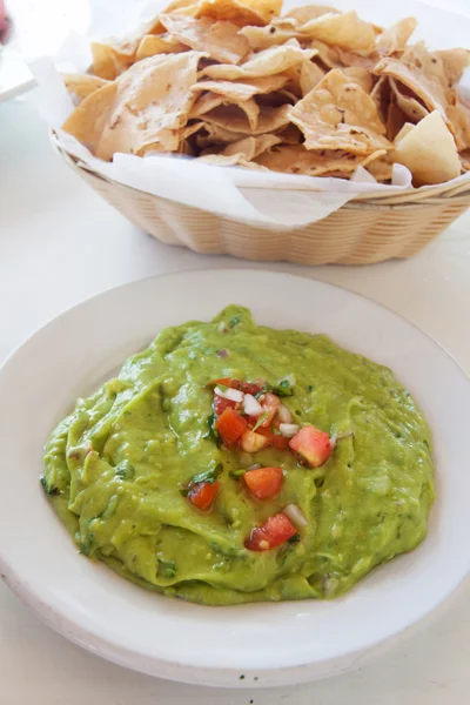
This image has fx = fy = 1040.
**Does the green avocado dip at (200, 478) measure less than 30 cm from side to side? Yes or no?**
Yes.

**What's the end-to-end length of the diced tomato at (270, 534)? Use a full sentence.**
The longest side of the diced tomato at (270, 534) is approximately 2 cm.

